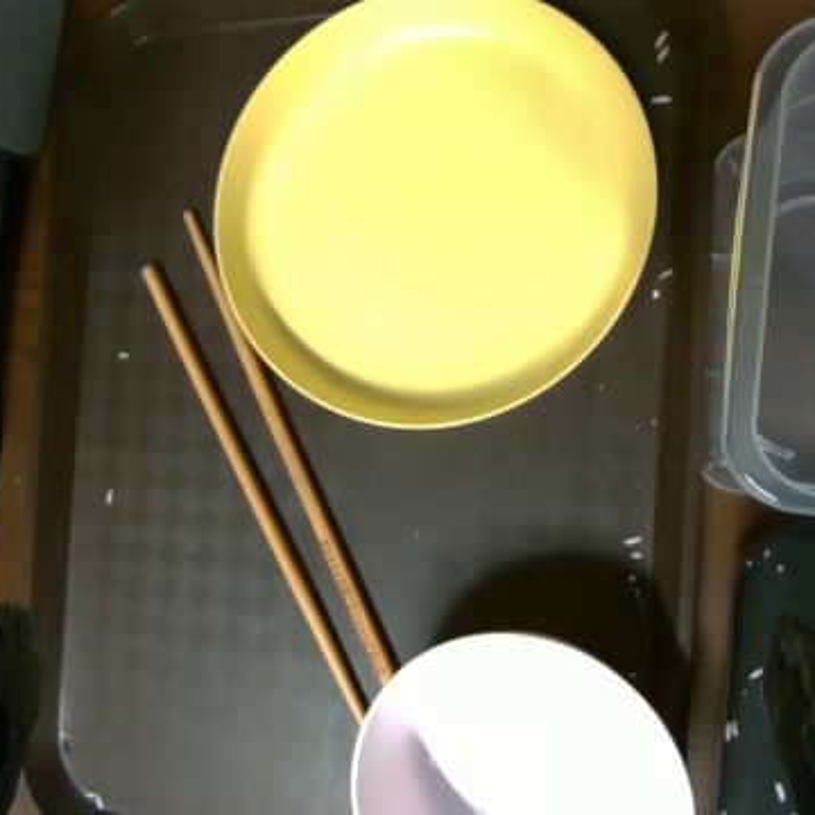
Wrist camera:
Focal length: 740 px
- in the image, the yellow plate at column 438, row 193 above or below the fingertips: above
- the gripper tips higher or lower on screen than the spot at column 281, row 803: higher
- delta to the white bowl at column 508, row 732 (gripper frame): right: 4.6cm, then down: 17.5cm, then forward: 14.5cm
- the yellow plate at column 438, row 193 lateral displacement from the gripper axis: right: 1.7cm
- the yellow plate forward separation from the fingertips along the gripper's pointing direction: 25.5cm
